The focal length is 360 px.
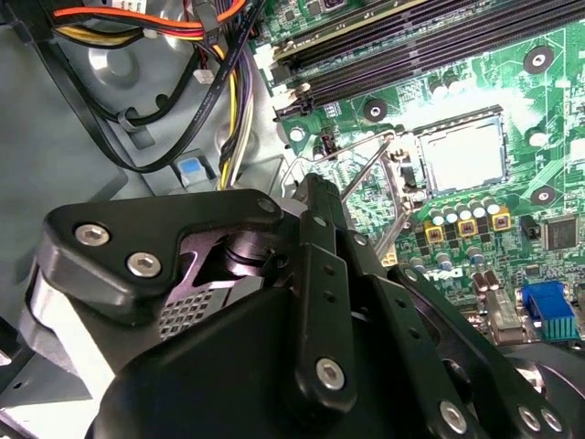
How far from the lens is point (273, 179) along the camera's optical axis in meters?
0.197

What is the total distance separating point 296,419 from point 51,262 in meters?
0.054

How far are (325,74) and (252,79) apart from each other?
4.1cm

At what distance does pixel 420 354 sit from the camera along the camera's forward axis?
78 millimetres

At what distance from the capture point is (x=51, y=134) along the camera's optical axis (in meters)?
0.188

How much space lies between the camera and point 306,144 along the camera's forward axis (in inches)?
7.96

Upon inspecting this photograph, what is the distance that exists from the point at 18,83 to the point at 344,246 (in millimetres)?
180

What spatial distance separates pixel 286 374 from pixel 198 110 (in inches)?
6.00

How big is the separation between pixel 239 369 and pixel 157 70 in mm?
188

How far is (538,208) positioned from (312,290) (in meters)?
0.181

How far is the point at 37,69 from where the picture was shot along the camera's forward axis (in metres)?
0.189

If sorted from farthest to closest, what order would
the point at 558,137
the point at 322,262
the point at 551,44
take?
the point at 558,137, the point at 551,44, the point at 322,262

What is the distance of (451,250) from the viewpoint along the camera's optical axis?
22.8 cm

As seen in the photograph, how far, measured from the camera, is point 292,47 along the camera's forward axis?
14.6 cm

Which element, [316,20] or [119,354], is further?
[316,20]

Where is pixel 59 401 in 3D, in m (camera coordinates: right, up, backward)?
(-0.075, -0.059, -0.115)

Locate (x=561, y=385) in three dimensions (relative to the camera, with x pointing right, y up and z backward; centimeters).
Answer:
(13.4, -8.4, -17.8)

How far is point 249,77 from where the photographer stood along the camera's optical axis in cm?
18.0

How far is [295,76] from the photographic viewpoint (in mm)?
178

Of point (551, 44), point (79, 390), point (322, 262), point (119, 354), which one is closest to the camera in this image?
point (119, 354)

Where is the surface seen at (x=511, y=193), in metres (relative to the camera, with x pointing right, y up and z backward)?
(0.123, 0.013, -0.200)

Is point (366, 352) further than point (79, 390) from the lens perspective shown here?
No

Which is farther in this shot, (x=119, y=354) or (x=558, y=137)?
(x=558, y=137)
